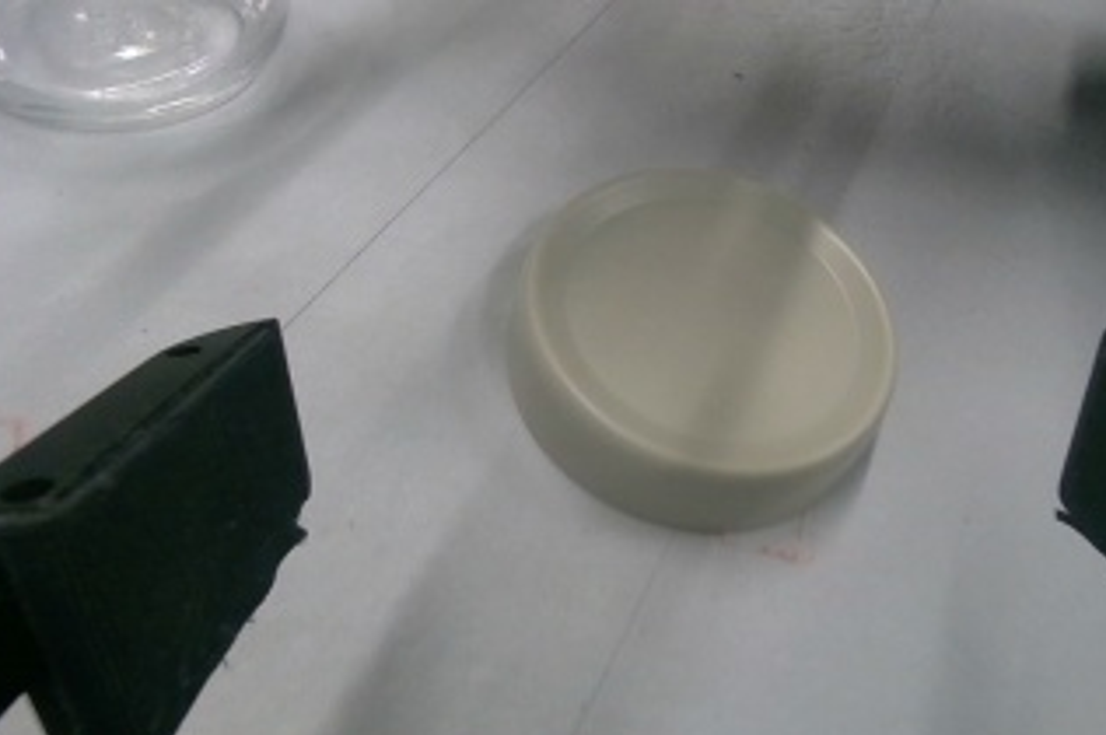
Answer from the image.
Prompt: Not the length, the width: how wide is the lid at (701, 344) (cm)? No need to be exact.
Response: I'd put it at 8 centimeters.

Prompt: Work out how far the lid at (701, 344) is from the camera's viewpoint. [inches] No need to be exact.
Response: The depth is 6 inches.

